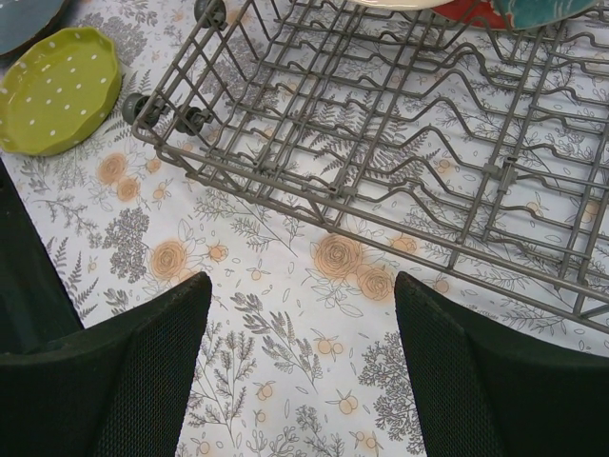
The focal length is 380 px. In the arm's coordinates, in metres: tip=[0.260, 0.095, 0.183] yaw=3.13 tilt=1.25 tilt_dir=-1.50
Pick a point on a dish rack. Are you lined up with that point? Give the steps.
Dish rack: at (373, 111)
Going straight down, the gripper lands at: (356, 329)
Offset right in the picture ≈ 0.028 m
Offset up in the picture ≈ 0.200 m
Picture right, in the arm's axes = (cos(yaw), sin(yaw)) = (cos(3.13), sin(3.13)) = (-1.000, 0.012)
Picture up, in the arm's axes = (-sin(yaw), cos(yaw)) = (-0.012, -1.000)
Move = offset right · picture right + offset up · picture up = 0.028 · (-1.000, 0.012) + 0.200 · (-0.012, -1.000) = (-0.030, -0.200) m
Goal = tip + move = (0.260, 0.095) + (-0.030, -0.200) = (0.230, -0.105) m
Length of the move = √((-0.030)² + (-0.200)²) = 0.202 m
Lined up (within 0.02 m)? 0.202 ≥ 0.02, so no
